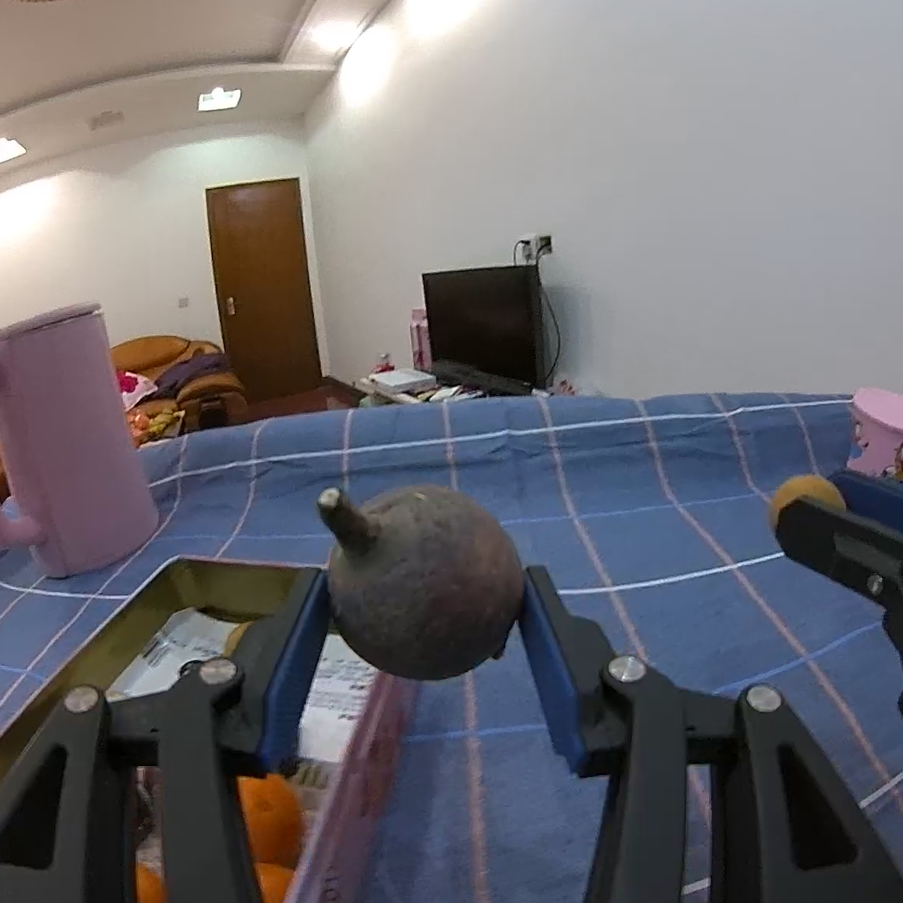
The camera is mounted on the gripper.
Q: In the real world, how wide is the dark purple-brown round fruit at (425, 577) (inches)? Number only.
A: 1.7
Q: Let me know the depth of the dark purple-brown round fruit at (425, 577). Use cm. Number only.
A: 9.6
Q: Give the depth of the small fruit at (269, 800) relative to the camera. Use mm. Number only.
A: 123
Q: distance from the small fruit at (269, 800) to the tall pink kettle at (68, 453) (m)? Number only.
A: 0.315
